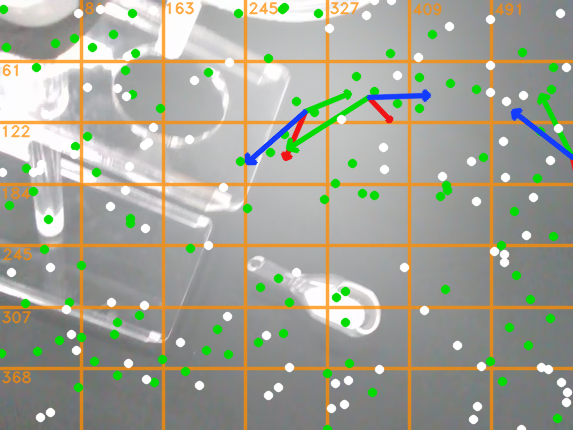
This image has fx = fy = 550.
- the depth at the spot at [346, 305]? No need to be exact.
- 413 millimeters
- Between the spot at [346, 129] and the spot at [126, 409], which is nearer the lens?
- the spot at [126, 409]
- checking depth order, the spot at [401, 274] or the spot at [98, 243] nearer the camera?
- the spot at [98, 243]
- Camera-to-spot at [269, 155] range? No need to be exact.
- 455 millimeters
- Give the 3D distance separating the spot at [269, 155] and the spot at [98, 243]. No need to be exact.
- 155 millimeters
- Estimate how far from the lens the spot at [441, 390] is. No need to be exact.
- 419 millimeters
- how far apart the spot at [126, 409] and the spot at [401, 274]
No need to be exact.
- 233 millimeters
